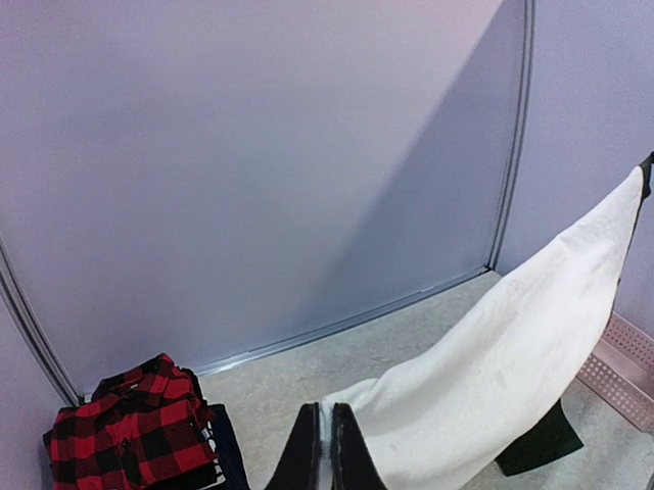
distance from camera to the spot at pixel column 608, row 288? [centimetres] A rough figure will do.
The camera is 24 cm from the spot at pixel column 608, row 288.
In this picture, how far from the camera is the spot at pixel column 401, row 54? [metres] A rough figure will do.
Maybe 0.59 m.
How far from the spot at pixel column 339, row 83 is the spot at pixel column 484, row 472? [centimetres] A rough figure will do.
~71 cm
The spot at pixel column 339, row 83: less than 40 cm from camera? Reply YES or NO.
NO
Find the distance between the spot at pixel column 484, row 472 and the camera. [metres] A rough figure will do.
It's about 0.44 m away.
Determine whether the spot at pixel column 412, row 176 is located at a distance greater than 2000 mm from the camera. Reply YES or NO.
NO
